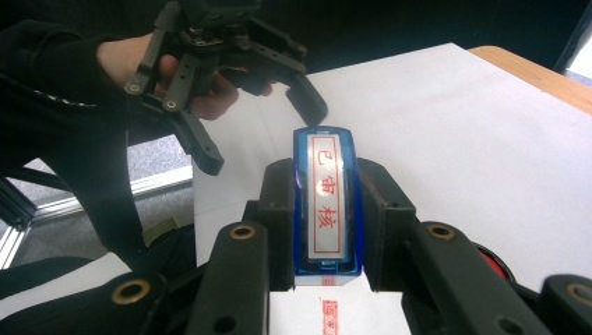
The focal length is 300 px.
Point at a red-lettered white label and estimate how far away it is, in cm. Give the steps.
Position in the image: (326, 162)
Endpoints: (323, 134), (327, 258)
Span in pixels = sqrt((327 - 323)^2 + (258 - 134)^2) = 124 px
Physical span ≈ 3.7 cm
Depth = focal length * physical span / span in pixels = 300 * 3.7 / 124 = 9.0 cm
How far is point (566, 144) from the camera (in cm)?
34.8
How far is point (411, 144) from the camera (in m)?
0.37
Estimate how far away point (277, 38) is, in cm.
23.1
